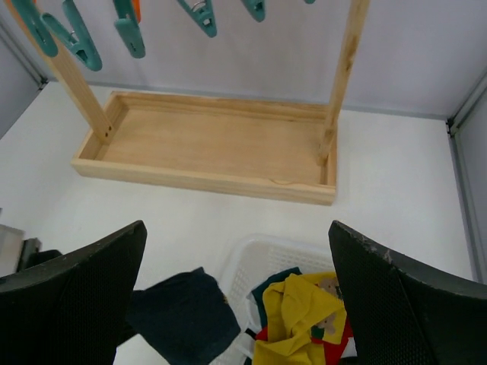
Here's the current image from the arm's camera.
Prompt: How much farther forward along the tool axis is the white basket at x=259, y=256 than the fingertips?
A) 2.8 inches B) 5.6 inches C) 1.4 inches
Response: B)

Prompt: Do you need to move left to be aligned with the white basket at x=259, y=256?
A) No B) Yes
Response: A)

